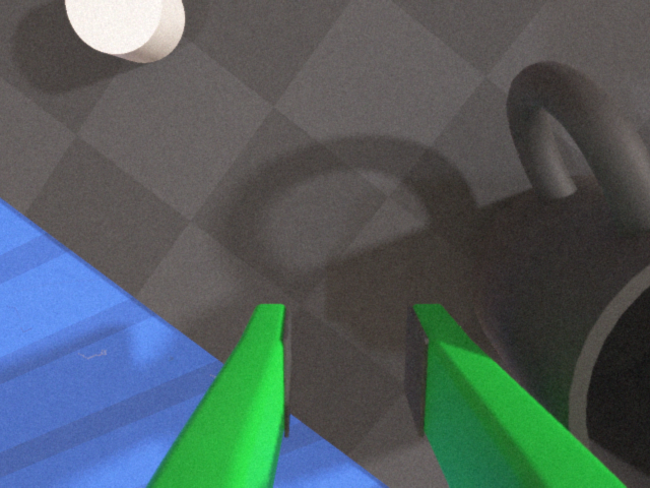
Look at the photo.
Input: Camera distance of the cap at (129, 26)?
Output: 15.6 centimeters or so.
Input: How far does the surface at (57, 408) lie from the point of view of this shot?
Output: Looks like 20.7 centimeters.
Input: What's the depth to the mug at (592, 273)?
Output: I'd estimate 11.4 centimeters.
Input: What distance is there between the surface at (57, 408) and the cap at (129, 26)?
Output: Roughly 13.6 centimeters in a straight line.
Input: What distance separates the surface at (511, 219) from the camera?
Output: 17.4 centimeters from the camera.
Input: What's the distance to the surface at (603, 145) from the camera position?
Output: Estimated at 10.9 centimeters.
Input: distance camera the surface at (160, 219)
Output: Roughly 19.0 centimeters from the viewpoint.
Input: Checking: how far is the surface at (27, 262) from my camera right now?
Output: Looks like 19.7 centimeters.
